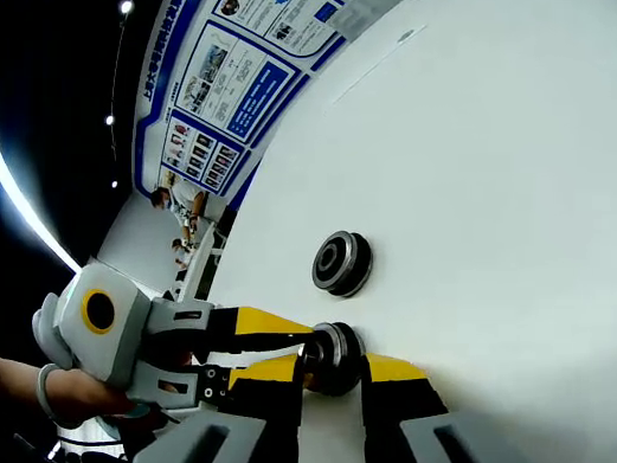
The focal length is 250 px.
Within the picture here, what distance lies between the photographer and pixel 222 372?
120 mm

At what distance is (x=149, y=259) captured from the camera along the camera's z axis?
3.788 metres

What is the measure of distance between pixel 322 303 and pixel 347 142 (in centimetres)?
20.0

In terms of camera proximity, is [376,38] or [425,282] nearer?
[425,282]

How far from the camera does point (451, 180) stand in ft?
0.417

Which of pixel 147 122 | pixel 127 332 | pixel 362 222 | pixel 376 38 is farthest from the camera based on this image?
pixel 147 122

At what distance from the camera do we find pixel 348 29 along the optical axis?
29.16 inches

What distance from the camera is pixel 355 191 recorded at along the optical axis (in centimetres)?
21.8

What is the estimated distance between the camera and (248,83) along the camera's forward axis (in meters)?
2.094

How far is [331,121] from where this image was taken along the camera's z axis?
1.326ft

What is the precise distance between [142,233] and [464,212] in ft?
15.905

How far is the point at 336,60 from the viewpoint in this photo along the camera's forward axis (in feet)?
2.597

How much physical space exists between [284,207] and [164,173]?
387.6 centimetres

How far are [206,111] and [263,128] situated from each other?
702mm

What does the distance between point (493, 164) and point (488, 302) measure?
2.93 inches

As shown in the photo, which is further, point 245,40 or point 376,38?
point 245,40

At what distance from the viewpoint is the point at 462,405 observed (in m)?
0.066

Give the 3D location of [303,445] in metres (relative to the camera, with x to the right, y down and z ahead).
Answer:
(-0.007, 0.139, 0.120)

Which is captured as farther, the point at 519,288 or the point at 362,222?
the point at 362,222

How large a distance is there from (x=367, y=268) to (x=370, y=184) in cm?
8.2

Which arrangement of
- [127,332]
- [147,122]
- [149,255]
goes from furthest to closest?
1. [149,255]
2. [147,122]
3. [127,332]

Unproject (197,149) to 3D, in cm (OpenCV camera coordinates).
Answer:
(-145.9, -105.7, 292.6)

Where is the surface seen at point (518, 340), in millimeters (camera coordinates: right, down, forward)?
(75, 40, 61)
